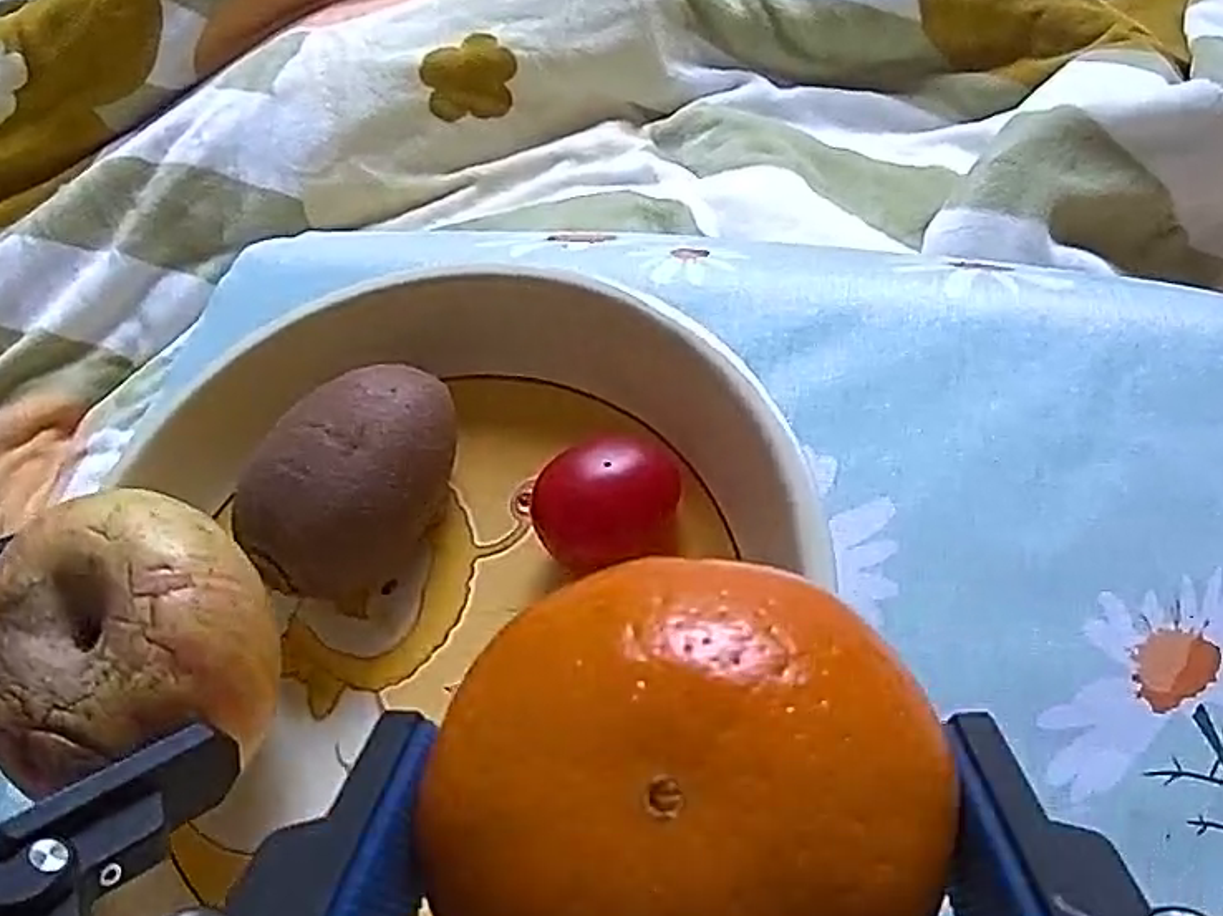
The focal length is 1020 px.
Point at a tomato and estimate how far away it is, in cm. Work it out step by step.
Location: (607, 502)
Edges: (533, 520), (684, 484)
Apparent span = √((684 − 533)² + (520 − 484)²) = 155 px
True span ≈ 3.5 cm
Distance = focal length × true span / apparent span = 1020 × 3.5 / 155 = 23.0 cm
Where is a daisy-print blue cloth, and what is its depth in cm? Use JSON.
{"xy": [1092, 411], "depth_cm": 24.7}
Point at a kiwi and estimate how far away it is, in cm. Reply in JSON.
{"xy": [347, 477], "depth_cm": 22.7}
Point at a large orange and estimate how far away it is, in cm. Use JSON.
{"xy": [686, 817], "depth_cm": 8.5}
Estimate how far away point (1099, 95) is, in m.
0.439
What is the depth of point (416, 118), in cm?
62.3
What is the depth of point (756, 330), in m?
0.279
